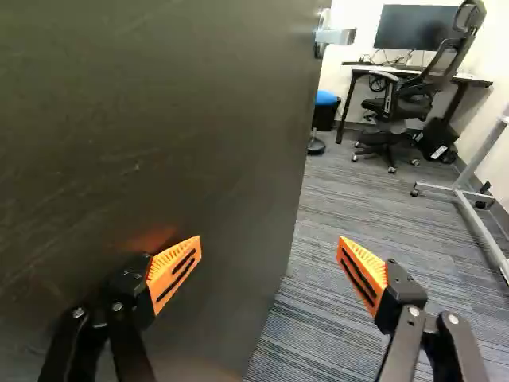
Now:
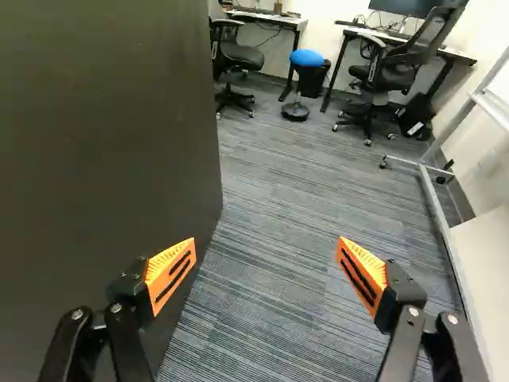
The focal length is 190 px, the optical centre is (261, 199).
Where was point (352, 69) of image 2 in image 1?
[366, 103]
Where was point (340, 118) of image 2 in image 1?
[358, 149]
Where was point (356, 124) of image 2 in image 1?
[376, 153]
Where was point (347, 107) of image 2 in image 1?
[362, 136]
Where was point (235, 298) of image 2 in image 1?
[278, 363]
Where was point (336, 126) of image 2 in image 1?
[355, 157]
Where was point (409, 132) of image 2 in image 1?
[432, 156]
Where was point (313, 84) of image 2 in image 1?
[325, 119]
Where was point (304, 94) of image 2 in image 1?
[318, 128]
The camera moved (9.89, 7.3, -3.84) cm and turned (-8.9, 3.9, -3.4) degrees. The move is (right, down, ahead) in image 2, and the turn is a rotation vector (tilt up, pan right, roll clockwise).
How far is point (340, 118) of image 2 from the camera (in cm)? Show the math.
In image 1: (358, 149)
Lens distortion: small
Without the rotation = (358, 149) rotated by (8.9, -3.9, 3.4) degrees = (350, 124)
Parallax in x = 350 - 340 = 10 px
Pixels from centre = 350 - 261 = 89 px
Depth = (focal length * move right - pixels from centre * move ahead) / parallax = (190 * 9.89 - 89 * (-3.84)) / 10 = (1879.1 - (-341.76)) / 10 = 2220.86 / 10 = 222.1 cm
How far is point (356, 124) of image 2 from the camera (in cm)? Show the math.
In image 1: (376, 153)
Lens distortion: small
Without the rotation = (376, 153) rotated by (8.9, -3.9, 3.4) degrees = (367, 130)
Parallax in x = 367 - 356 = 11 px
Pixels from centre = 367 - 261 = 106 px
Depth = (focal length * move right - pixels from centre * move ahead) / parallax = (190 * 9.89 - 106 * (-3.84)) / 11 = (1879.1 - (-407.04)) / 11 = 2286.14 / 11 = 207.8 cm
